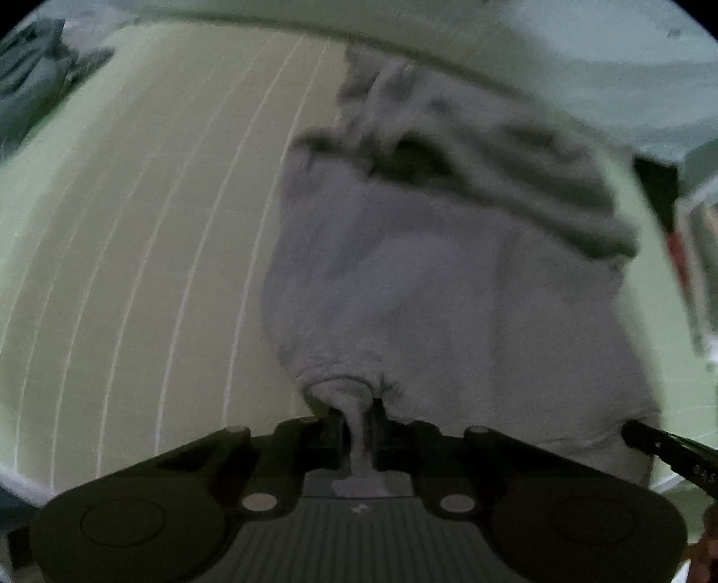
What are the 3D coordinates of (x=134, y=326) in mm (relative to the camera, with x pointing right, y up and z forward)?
(-145, -4, 185)

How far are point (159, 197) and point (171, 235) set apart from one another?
0.043 metres

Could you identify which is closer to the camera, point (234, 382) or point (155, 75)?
point (234, 382)

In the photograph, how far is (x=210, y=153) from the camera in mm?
249

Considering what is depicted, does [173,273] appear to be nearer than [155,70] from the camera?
Yes

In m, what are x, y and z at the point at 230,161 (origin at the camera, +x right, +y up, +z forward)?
(-0.108, 0.136, 0.250)

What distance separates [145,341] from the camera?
18.4cm

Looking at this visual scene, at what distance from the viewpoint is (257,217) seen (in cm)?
23.6

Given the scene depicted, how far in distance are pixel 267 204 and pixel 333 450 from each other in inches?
8.11

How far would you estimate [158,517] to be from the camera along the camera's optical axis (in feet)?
0.159

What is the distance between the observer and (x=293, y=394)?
0.650 feet

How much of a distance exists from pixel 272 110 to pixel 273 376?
0.266 meters

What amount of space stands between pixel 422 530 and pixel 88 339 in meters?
0.228

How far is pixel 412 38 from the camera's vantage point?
36.6 cm

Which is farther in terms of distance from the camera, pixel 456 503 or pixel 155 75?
pixel 155 75

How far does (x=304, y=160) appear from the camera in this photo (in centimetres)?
24.8

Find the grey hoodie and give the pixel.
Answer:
(449,278)

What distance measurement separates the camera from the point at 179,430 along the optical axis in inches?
6.75
